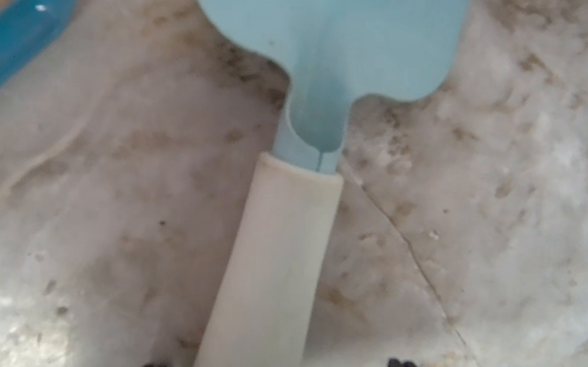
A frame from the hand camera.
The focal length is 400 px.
Q: Give an estimate of the distance between the surface at (566, 270) and the surface at (499, 151). Roughly is fine. Say it as you would aloud.
A: five centimetres
Q: Camera distance of the surface at (409, 275)? Roughly is fine. Say it as you would aloud.
A: eleven centimetres
Q: Report the depth value at the surface at (499, 151). Roughly is fine. Say it as you would aloud.
A: eleven centimetres
